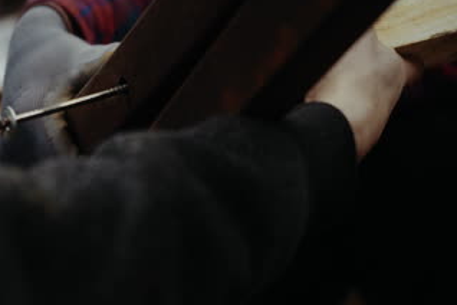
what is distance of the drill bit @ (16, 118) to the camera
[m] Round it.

~0.44 m

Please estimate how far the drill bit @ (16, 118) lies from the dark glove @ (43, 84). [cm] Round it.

~9 cm

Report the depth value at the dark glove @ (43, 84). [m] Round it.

~0.52 m

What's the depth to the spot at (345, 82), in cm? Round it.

~44 cm

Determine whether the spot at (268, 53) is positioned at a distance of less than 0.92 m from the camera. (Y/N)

Y

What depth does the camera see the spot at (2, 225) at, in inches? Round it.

~13 in

